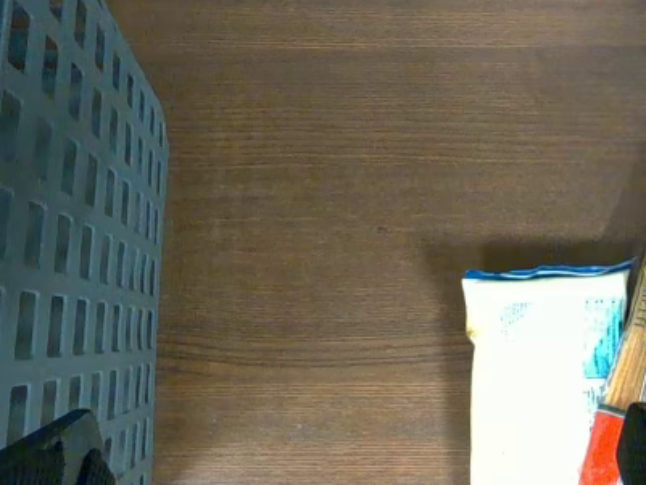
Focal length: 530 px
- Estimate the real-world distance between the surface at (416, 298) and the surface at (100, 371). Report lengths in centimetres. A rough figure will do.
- My estimate is 23 centimetres.
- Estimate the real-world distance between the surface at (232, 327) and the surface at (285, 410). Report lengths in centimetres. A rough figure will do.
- My estimate is 8 centimetres.
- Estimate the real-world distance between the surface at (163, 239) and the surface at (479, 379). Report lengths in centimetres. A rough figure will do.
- My estimate is 27 centimetres.
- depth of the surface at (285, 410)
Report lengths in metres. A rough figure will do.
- It's roughly 0.41 metres from the lens.
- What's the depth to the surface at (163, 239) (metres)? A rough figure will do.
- It's roughly 0.44 metres from the lens.
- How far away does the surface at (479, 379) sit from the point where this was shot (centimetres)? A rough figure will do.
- Estimated at 37 centimetres.
